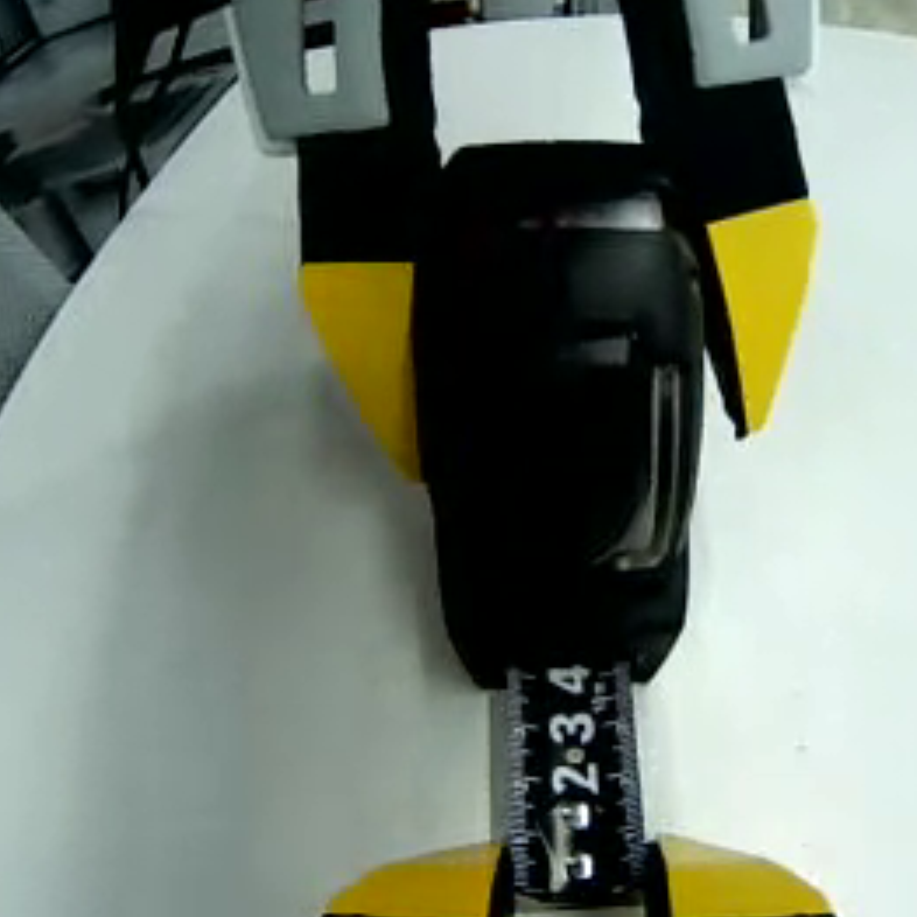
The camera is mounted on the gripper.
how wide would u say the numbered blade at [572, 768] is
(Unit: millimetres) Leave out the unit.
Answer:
22
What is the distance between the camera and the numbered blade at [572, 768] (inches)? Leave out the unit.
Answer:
4.9
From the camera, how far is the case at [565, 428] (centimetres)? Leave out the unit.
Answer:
10.4
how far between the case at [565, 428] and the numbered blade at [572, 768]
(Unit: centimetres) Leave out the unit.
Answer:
6.0
